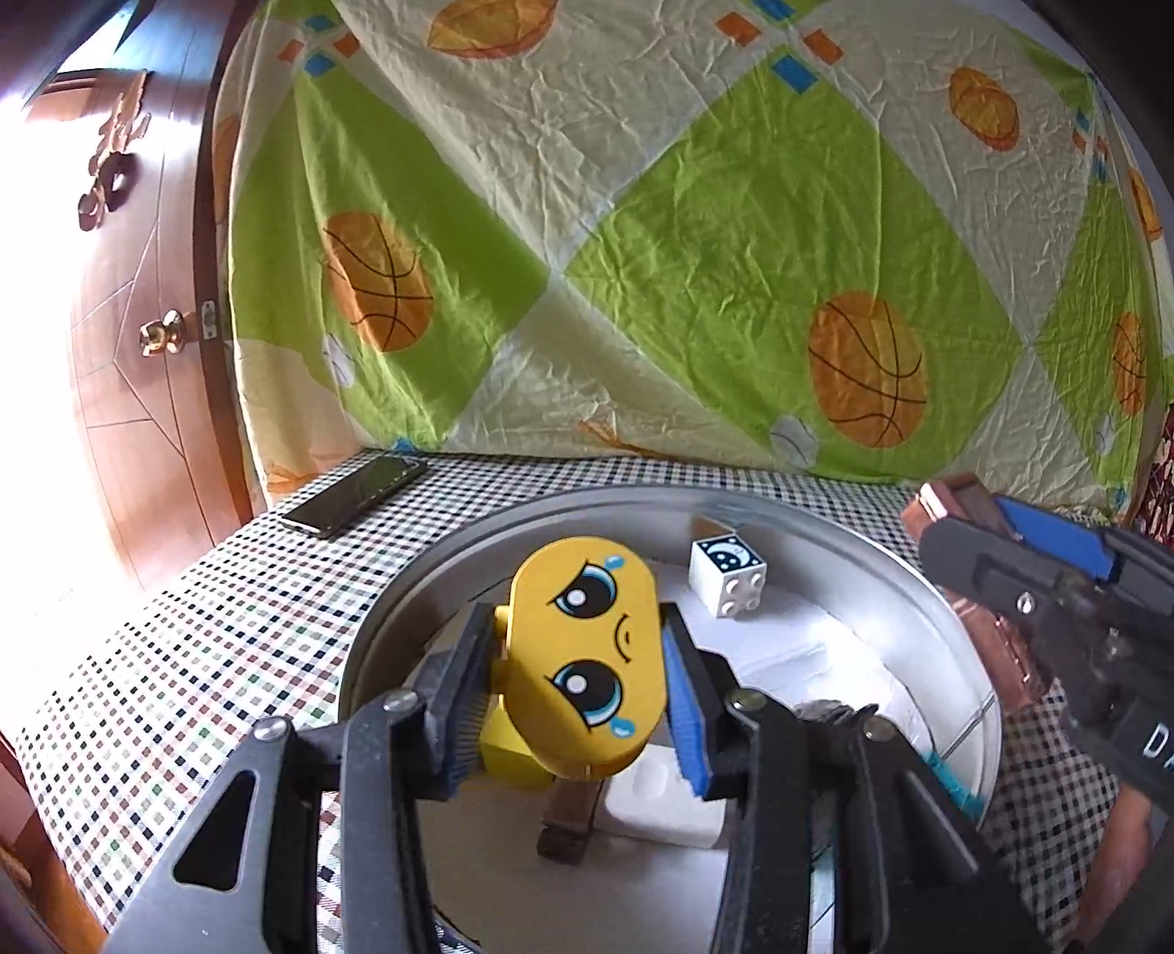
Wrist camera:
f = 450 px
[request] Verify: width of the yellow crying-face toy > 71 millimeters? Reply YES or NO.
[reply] NO
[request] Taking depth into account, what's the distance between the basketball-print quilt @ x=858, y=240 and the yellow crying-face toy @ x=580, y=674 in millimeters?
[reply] 440 millimeters
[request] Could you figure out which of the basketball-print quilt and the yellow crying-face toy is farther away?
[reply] the basketball-print quilt
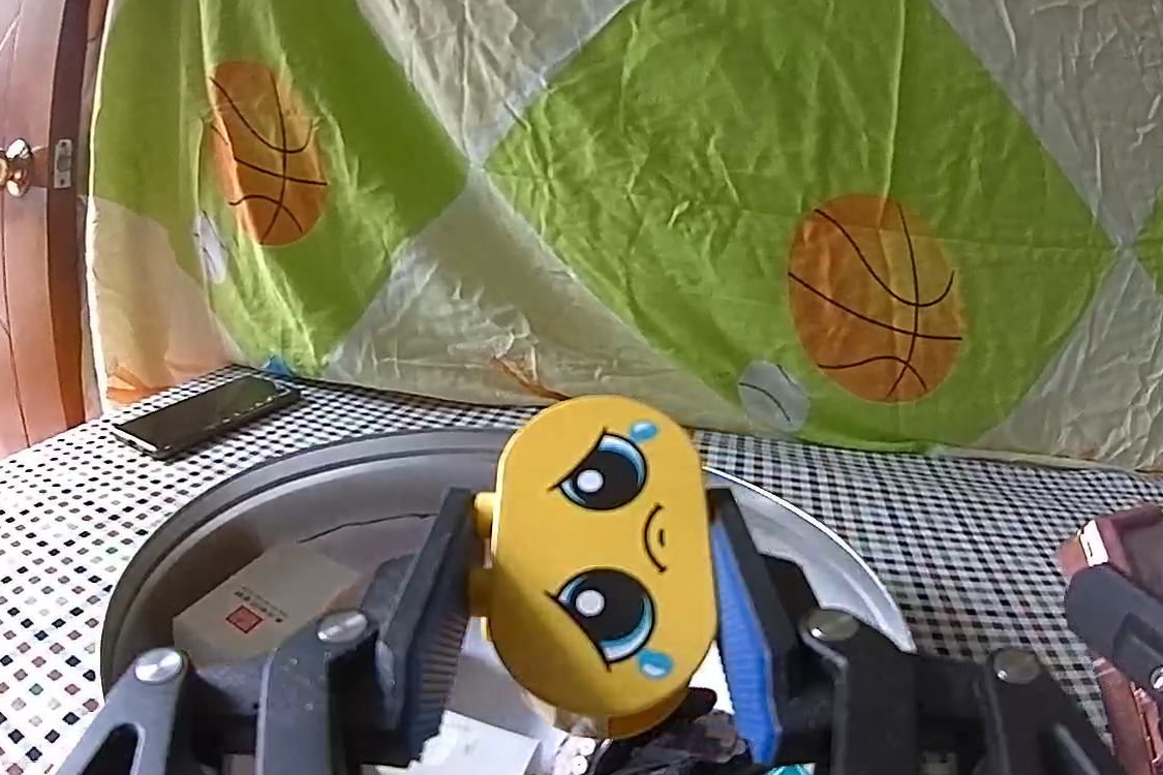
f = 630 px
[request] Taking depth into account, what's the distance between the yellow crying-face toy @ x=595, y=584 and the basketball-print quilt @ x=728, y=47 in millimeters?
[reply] 413 millimeters
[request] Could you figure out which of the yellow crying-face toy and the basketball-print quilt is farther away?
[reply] the basketball-print quilt
